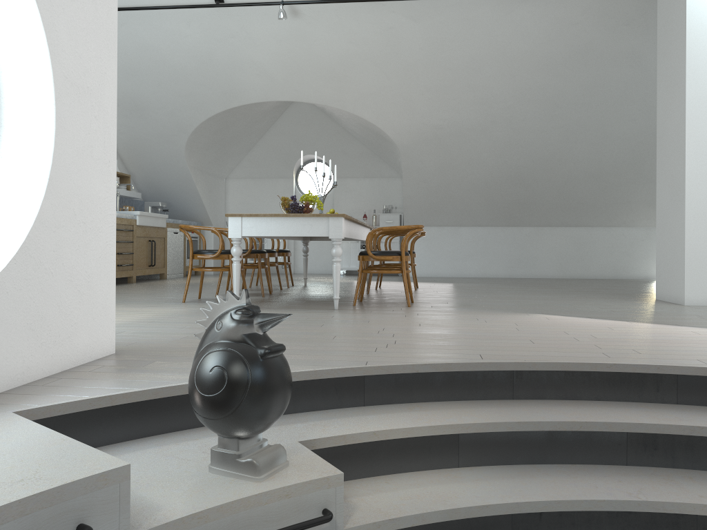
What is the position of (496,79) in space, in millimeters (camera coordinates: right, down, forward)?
(1944, -2286, 8344)

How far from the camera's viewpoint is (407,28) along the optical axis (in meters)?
7.81

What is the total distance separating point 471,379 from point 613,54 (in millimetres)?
6616

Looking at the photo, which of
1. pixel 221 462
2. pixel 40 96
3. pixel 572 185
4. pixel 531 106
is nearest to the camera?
pixel 221 462

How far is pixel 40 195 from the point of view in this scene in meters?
2.40

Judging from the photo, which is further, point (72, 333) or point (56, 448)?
point (72, 333)

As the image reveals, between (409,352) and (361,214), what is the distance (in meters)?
8.91

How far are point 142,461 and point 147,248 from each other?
295 inches

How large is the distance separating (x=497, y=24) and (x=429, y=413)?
20.9 ft

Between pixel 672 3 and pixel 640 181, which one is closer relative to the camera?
pixel 672 3

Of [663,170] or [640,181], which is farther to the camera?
[640,181]

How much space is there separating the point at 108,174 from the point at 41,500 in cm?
189

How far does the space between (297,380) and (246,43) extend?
660 centimetres

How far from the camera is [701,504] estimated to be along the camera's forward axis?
2086mm

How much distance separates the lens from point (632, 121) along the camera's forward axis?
346 inches

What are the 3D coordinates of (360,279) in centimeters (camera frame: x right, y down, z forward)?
(6, 29, 548)

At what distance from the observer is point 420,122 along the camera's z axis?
9.06 meters

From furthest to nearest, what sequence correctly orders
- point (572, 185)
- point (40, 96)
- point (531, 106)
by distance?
point (572, 185) → point (531, 106) → point (40, 96)

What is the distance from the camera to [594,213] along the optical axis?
411 inches

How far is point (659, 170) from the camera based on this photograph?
20.8 feet

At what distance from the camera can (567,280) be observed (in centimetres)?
1009

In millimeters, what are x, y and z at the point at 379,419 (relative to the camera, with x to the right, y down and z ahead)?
(105, 698, 2473)

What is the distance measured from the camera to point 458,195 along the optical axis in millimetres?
10299
